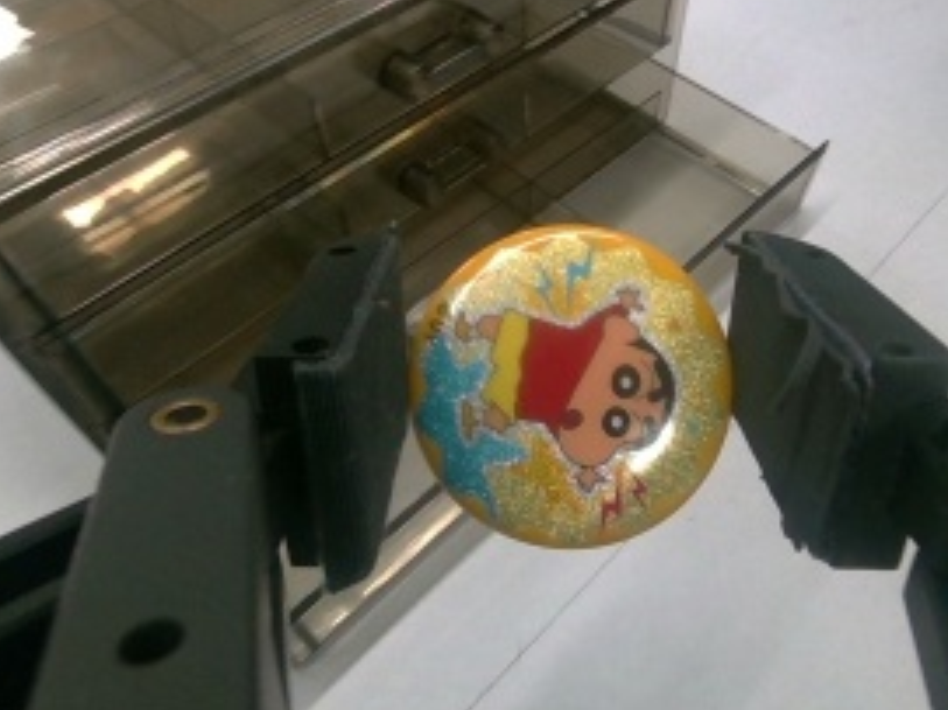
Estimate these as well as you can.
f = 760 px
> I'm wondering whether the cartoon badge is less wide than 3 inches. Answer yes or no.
Yes.
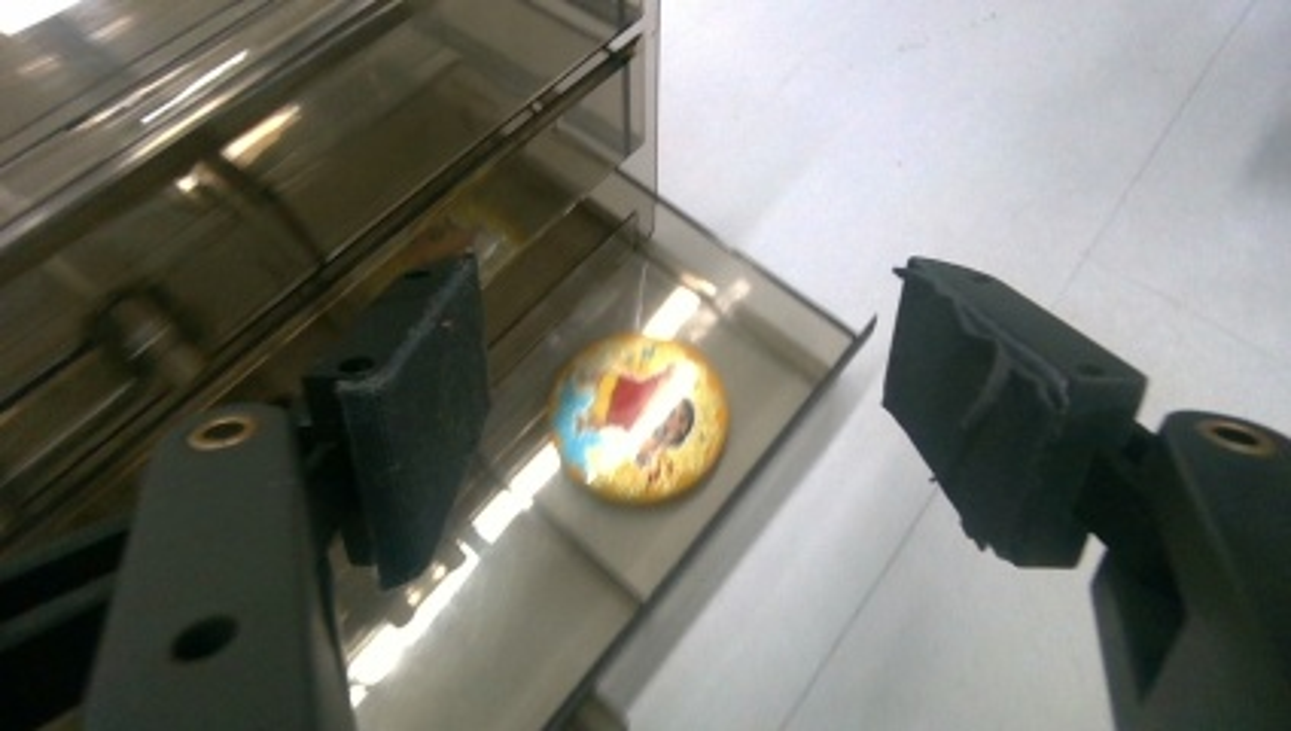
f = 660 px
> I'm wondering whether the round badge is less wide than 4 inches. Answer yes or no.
Yes.
